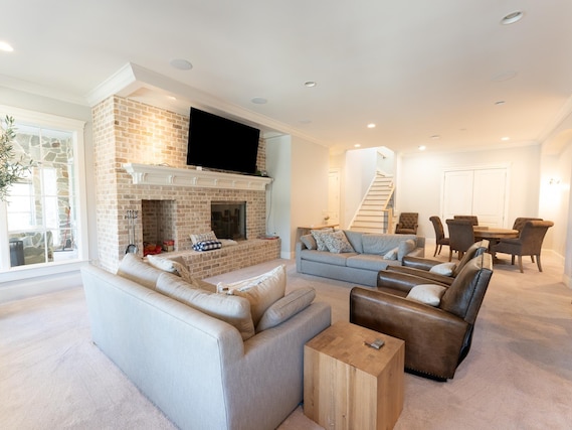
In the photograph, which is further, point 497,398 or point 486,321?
point 486,321

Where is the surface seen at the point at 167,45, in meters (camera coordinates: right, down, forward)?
(-1.21, -1.72, 2.66)

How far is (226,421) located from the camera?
1198 millimetres

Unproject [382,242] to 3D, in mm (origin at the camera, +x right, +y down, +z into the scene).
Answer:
(1609, 455, 4453)

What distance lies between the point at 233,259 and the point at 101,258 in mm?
2100

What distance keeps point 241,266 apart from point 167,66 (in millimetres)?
3372

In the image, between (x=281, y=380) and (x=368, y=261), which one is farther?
(x=368, y=261)

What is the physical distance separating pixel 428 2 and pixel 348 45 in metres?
0.76

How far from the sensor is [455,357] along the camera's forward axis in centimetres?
185

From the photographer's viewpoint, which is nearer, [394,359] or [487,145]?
[394,359]

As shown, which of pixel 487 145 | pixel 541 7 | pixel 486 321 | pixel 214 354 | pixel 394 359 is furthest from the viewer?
pixel 487 145

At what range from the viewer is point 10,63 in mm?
2999

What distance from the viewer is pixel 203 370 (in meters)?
1.24

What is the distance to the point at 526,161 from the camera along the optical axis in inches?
273

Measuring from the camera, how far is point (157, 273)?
1.99 metres

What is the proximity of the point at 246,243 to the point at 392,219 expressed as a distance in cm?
474

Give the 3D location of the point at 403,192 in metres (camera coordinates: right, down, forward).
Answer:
(3.80, -0.72, 8.64)

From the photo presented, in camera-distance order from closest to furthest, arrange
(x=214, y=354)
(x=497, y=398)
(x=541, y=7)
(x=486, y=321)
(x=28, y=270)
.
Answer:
(x=214, y=354), (x=497, y=398), (x=541, y=7), (x=486, y=321), (x=28, y=270)

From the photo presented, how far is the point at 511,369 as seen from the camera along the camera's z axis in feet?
6.93

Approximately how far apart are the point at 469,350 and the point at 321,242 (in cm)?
262

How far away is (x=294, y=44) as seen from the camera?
2.65 metres

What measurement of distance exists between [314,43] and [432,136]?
4.87m

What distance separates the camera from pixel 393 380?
4.84 ft
